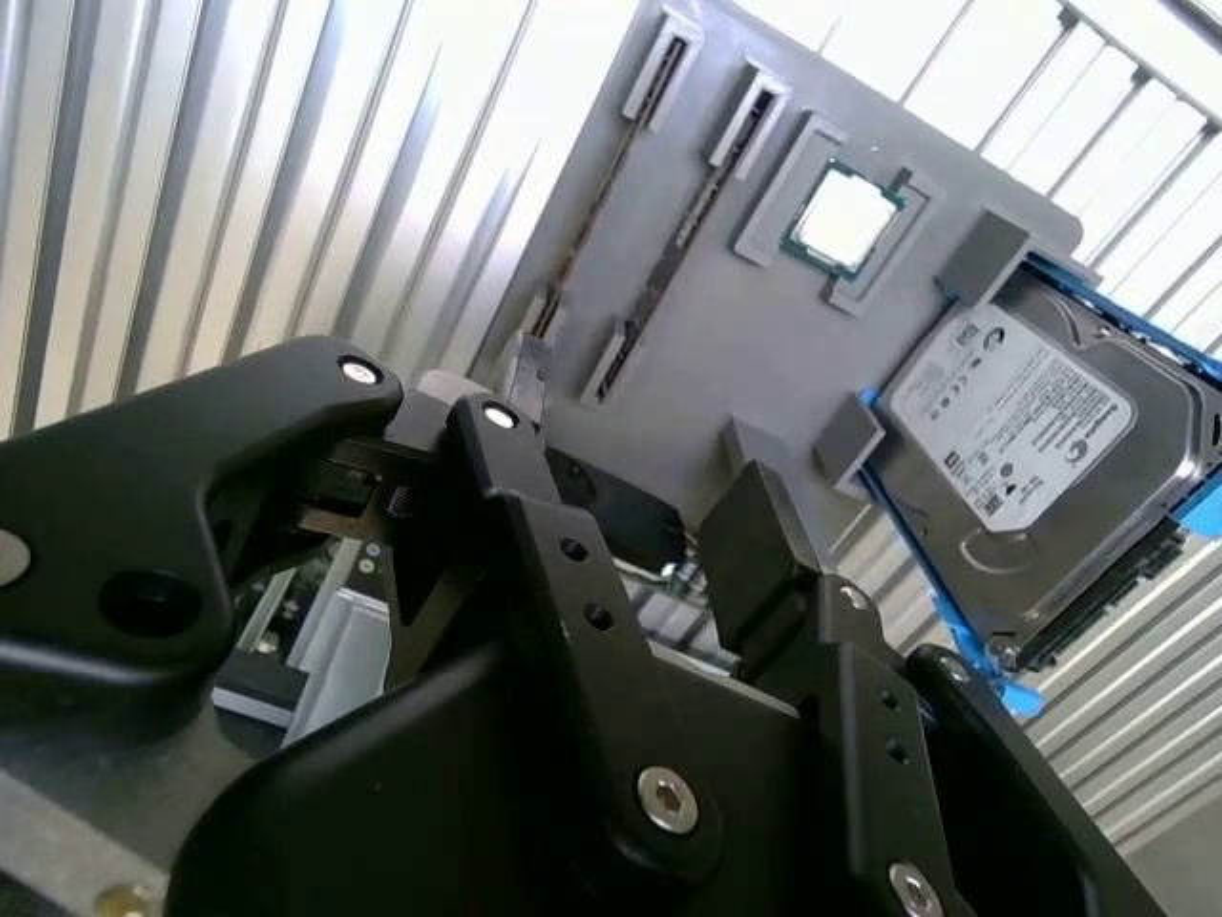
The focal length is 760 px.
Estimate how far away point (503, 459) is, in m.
0.103
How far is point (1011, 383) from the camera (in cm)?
27.3
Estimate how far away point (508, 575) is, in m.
0.086
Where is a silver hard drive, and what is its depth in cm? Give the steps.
Pixel: (1041, 449)
Endpoints: (936, 573), (1144, 344)
Size in the image = sqrt((1144 - 936)^2 + (573 - 344)^2) = 309 px
Physical size: about 10.0 cm
Depth = focal length * physical size / size in the image = 760 * 10.0 / 309 = 24.6 cm
